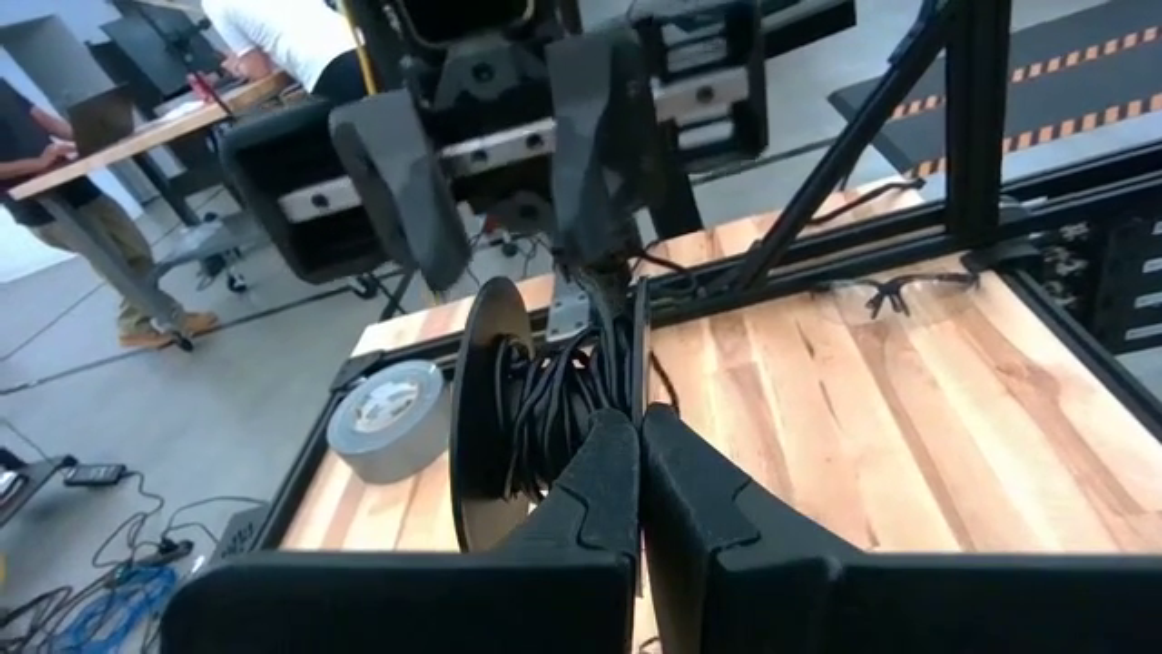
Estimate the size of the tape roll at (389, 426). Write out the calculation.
Actual size ≈ 12.5 cm
Opposite edges: (349, 465), (444, 380)
Size in pixels = √((444 - 349)² + (465 - 380)²) = 127 px
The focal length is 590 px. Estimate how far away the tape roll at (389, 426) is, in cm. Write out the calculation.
Distance = focal length × actual size / size in pixels = 590 × 12.5 / 127 = 58.1 cm
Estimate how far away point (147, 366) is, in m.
3.00
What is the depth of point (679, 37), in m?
0.20
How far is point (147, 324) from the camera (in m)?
3.09
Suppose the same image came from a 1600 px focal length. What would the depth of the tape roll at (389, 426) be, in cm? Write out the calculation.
Distance = focal length × actual size / size in pixels = 1600 × 12.5 / 127 = 157.5 cm
